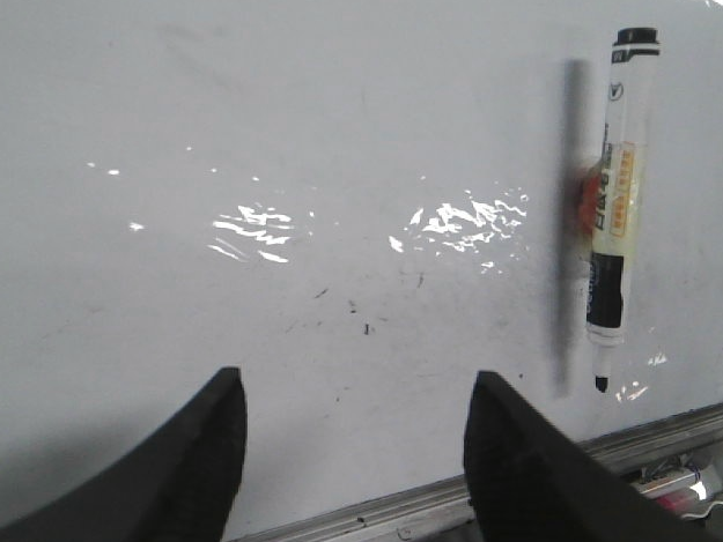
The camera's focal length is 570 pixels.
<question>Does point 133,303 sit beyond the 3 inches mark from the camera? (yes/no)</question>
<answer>Yes.</answer>
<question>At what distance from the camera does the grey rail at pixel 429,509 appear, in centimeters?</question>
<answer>~22 centimeters.</answer>
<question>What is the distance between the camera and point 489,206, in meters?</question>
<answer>~0.21 meters.</answer>
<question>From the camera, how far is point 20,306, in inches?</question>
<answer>~6 inches.</answer>
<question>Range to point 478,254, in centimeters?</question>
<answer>~21 centimeters.</answer>
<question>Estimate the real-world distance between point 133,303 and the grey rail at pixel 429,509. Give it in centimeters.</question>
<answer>~14 centimeters.</answer>
